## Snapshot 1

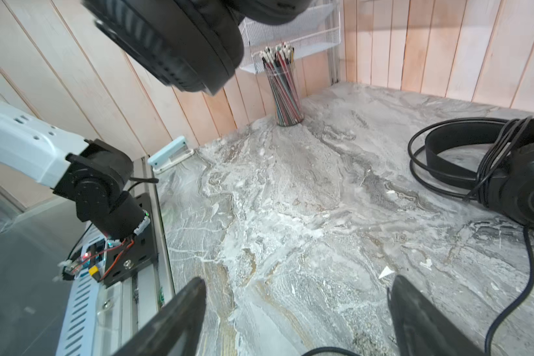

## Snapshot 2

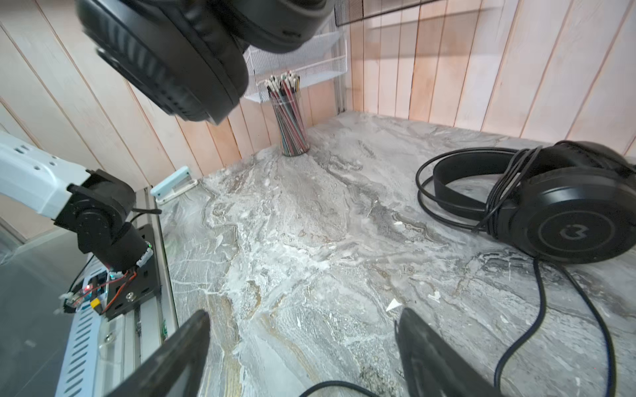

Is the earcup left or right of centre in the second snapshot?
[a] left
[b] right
[a]
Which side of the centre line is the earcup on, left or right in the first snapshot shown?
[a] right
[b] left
[b]
